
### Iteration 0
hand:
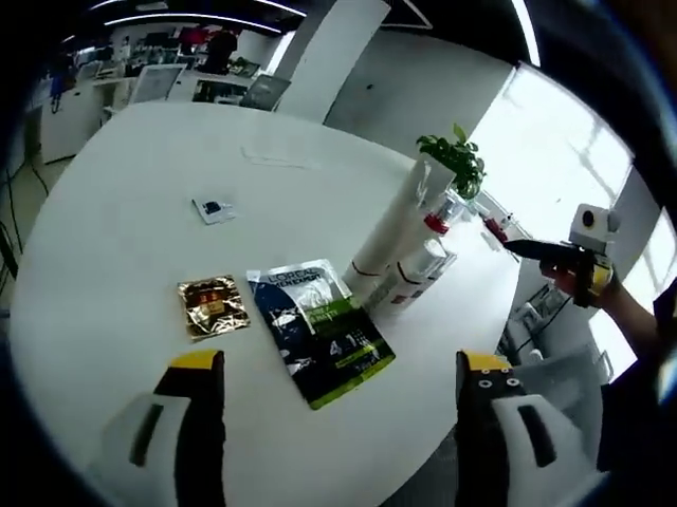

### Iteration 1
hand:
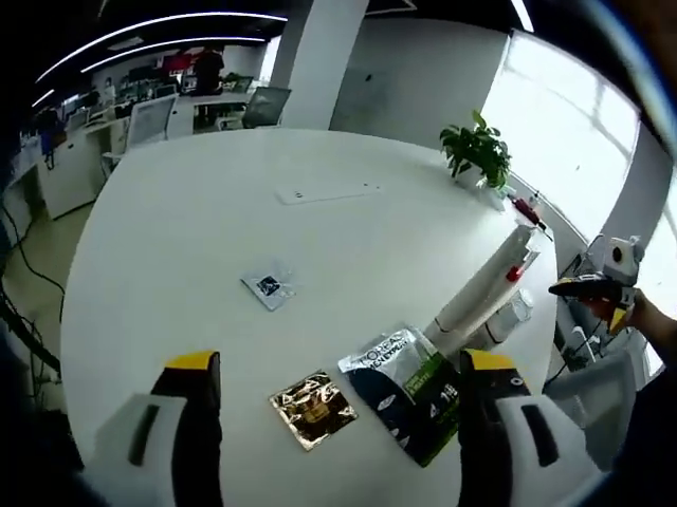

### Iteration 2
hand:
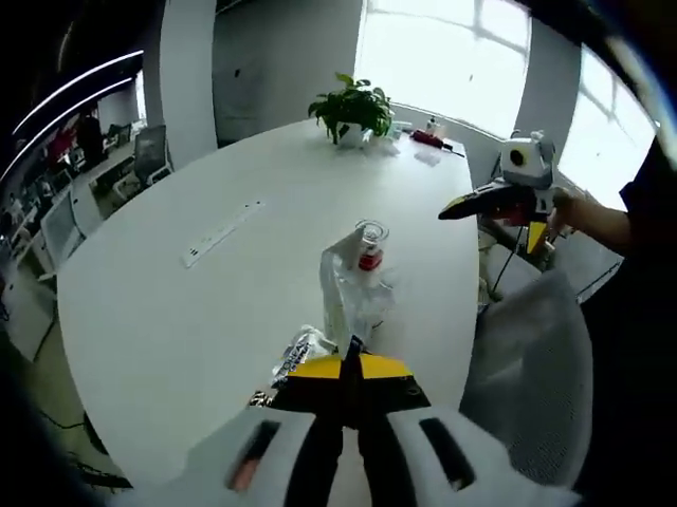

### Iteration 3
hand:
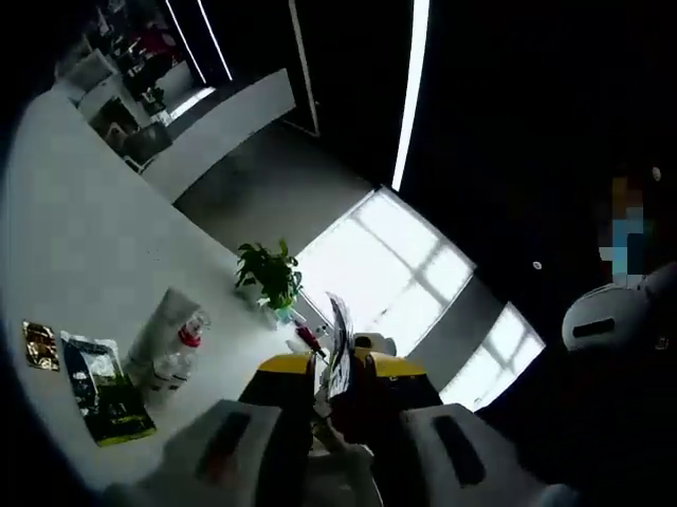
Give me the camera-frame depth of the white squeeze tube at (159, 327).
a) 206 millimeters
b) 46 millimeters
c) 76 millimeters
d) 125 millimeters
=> a
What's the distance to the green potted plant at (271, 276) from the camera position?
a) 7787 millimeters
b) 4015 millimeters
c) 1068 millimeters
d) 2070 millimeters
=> c
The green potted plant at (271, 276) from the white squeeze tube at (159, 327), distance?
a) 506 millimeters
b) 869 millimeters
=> b
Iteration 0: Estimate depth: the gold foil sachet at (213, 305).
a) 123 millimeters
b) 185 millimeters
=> b
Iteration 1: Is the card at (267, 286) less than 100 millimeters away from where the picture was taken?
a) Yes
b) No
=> b
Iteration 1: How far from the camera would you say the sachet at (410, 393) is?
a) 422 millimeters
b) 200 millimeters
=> b
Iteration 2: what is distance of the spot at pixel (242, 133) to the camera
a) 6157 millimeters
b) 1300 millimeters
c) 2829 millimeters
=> c
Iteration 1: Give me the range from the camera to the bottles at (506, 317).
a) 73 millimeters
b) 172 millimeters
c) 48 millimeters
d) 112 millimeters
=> b
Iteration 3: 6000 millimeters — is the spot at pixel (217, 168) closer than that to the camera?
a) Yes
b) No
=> a
